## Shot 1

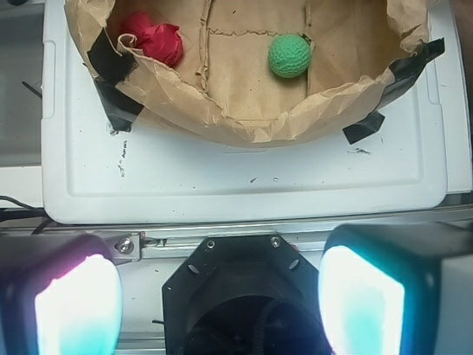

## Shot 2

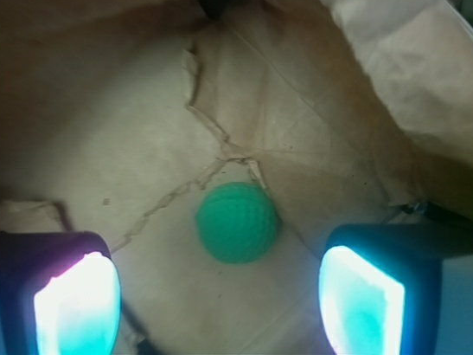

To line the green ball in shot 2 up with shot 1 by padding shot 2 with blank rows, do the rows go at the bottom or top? bottom
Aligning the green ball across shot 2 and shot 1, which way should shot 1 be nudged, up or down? down
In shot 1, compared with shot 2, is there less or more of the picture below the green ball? more
